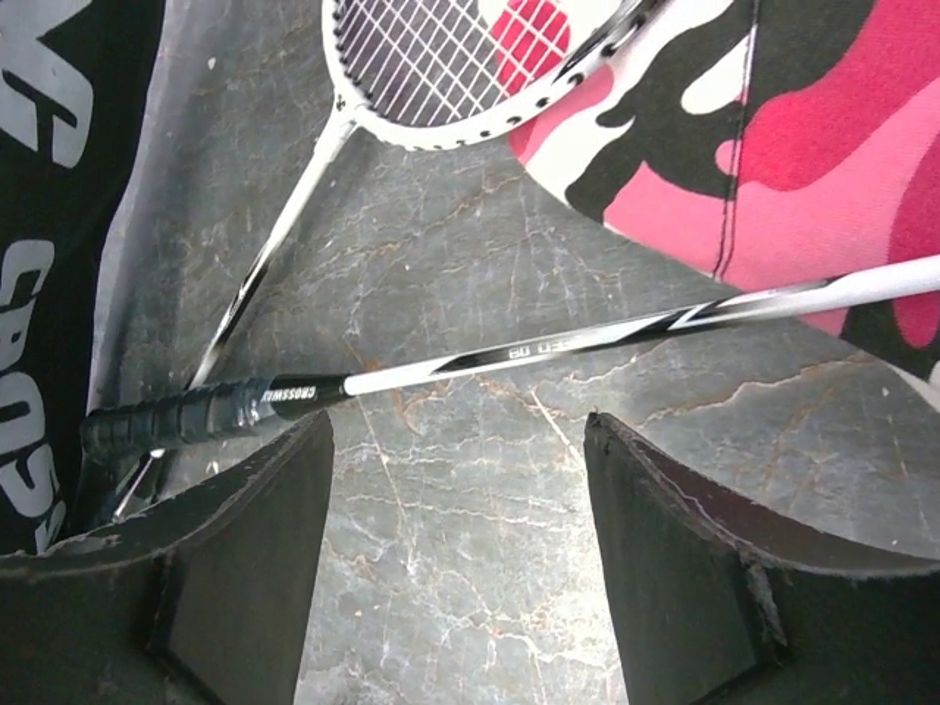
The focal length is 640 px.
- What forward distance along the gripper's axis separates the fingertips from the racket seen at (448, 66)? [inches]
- 5.0 in.
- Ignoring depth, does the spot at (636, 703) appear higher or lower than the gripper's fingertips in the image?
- Lower.
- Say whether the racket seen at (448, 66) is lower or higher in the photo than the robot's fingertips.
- Higher.
